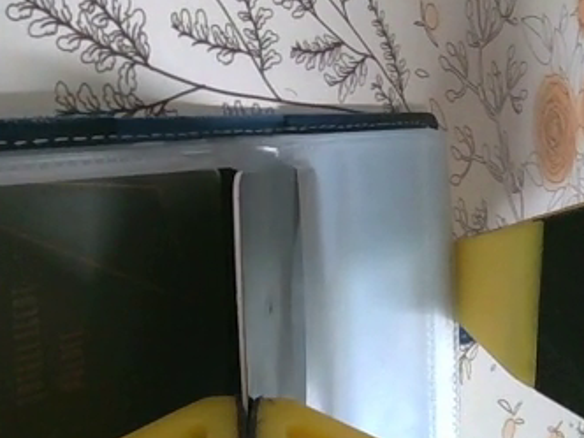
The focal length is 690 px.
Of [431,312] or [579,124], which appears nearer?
[431,312]

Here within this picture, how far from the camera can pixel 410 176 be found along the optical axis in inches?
6.22

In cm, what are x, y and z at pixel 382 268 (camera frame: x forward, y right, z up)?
(15.1, 1.9, -1.0)

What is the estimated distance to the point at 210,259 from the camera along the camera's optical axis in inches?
4.22

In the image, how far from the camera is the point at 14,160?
83 mm

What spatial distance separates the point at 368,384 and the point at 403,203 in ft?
0.132

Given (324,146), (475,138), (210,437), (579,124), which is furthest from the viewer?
(579,124)

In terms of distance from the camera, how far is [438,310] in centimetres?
16.9

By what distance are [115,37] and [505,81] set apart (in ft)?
0.473

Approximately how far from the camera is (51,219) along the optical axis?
8.5 cm

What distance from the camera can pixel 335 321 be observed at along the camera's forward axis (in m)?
0.138

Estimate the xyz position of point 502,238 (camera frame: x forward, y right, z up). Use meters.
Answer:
(0.154, 0.045, -0.004)

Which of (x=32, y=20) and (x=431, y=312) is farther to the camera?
(x=431, y=312)

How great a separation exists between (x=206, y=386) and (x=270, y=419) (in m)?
0.025

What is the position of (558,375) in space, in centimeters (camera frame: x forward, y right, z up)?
(14.7, 5.4, -3.2)

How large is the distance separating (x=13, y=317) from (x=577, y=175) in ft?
0.764

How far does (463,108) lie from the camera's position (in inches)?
7.70

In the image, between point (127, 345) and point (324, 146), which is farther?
point (324, 146)

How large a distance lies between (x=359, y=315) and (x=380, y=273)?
11 millimetres

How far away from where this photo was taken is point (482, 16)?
202 mm

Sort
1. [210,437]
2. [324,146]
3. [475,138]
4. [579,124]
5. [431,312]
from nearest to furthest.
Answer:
[210,437], [324,146], [431,312], [475,138], [579,124]

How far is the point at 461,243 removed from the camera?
0.171m

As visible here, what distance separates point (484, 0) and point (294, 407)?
154 mm
